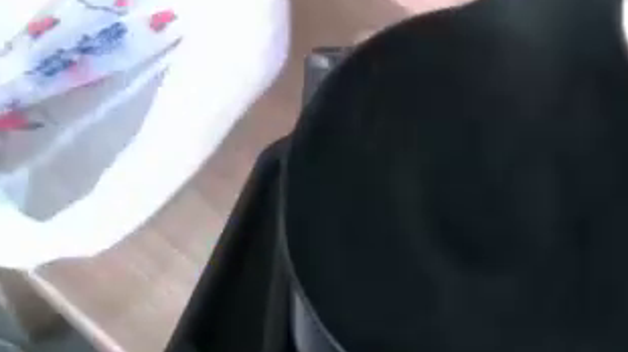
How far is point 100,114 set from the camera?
60.0cm

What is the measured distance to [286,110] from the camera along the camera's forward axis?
63.7cm

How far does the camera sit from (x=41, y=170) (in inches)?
22.23

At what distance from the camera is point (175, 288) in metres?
0.528

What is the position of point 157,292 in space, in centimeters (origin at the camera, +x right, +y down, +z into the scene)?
(-12.2, 9.2, 52.5)

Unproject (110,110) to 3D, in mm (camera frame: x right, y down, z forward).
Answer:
(-180, -59, 604)

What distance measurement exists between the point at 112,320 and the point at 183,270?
2.60 inches

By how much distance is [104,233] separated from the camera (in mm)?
492

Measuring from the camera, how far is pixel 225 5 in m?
0.541

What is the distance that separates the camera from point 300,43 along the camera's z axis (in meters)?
0.673

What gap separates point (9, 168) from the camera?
557mm

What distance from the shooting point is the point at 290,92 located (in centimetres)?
64.7

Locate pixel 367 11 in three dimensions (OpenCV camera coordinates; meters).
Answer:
(0.059, -0.175, 0.700)
